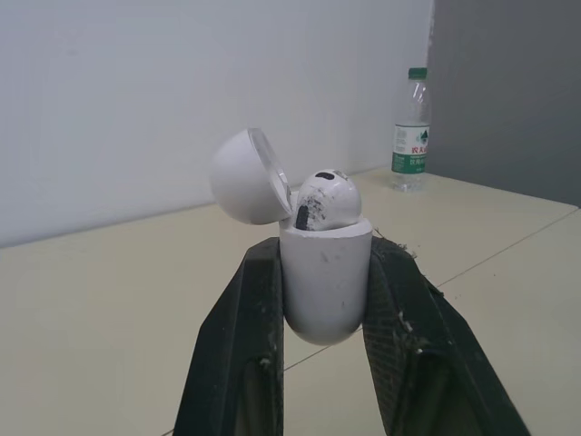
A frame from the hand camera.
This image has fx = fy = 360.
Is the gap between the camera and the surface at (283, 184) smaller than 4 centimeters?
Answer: No
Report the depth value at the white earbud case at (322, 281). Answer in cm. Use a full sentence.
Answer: The z-distance from the camera to the white earbud case at (322, 281) is 7.6 centimeters.
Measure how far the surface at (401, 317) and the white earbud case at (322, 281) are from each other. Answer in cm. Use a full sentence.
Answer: The 3D distance between the surface at (401, 317) and the white earbud case at (322, 281) comes to 1.8 centimeters.
